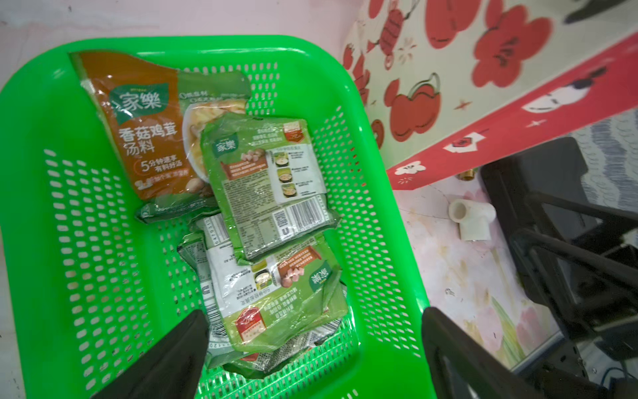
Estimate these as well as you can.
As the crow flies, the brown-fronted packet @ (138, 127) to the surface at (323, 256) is 8.3 in.
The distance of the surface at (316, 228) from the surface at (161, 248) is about 6.3 in.
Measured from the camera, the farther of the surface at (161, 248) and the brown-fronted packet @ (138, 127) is the surface at (161, 248).
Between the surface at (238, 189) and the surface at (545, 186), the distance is 17.7 in.
